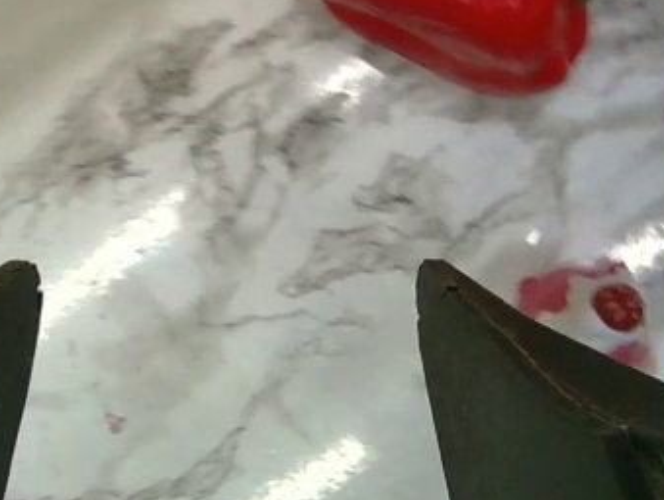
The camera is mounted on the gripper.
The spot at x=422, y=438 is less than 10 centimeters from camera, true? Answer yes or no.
no
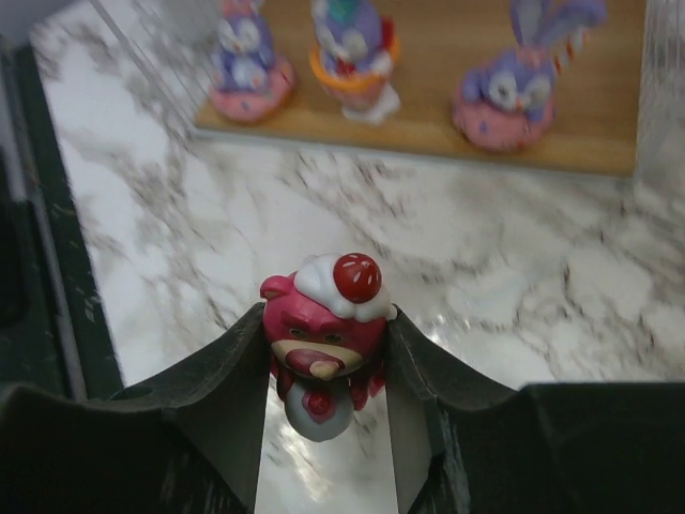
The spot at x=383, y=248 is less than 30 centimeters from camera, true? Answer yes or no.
yes
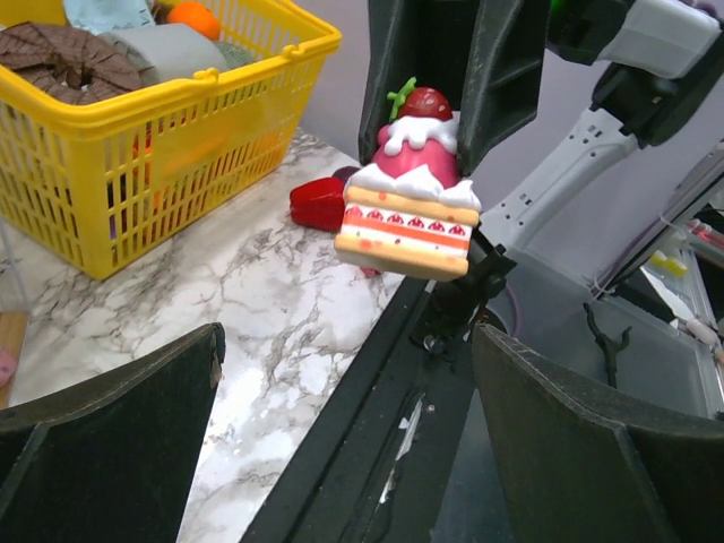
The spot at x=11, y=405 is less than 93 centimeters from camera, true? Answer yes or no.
yes
